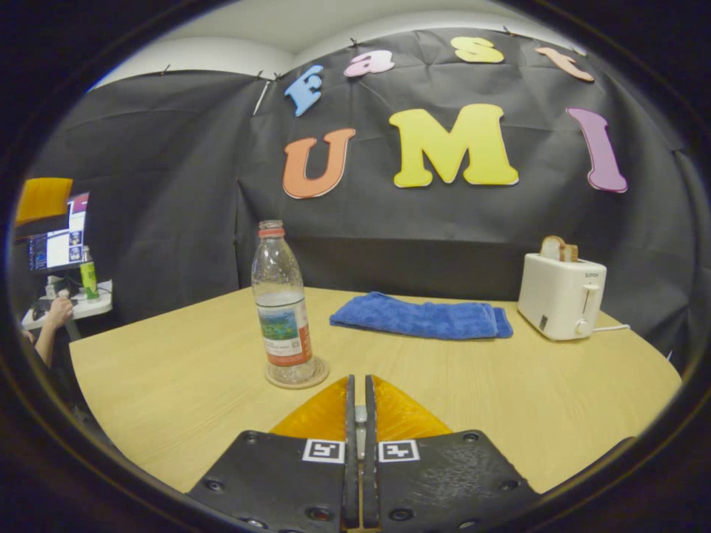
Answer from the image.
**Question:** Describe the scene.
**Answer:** A gripper with orange fingers points at a light wooden table holding a clear bottle on a coaster, a folded blue towel and a white toaster with bread in it. Behind the table, colourful letters spelling "Fast UMI" hang on a black cloth backdrop. At the left edge, a person's arm, a screen and a green bottle are partly visible.

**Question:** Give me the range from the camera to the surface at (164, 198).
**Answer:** Somewhere near 86.1 cm.

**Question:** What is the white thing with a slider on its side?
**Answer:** A toaster

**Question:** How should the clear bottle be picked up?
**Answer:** Grip it gently but firmly around the body and lift it straight up, keeping it upright.

